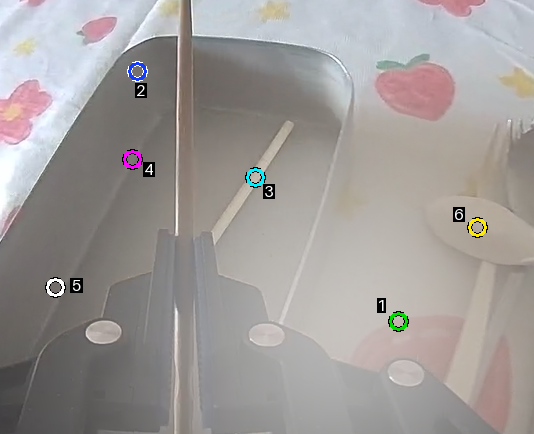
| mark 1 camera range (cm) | 18.7 |
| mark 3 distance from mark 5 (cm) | 11.6 |
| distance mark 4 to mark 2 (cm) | 5.1 |
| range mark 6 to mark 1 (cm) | 5.7 |
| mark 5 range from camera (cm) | 20.1 |
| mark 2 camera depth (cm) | 21.9 |
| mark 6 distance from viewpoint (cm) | 19.4 |
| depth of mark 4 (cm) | 24.3 |
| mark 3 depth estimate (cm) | 22.9 |
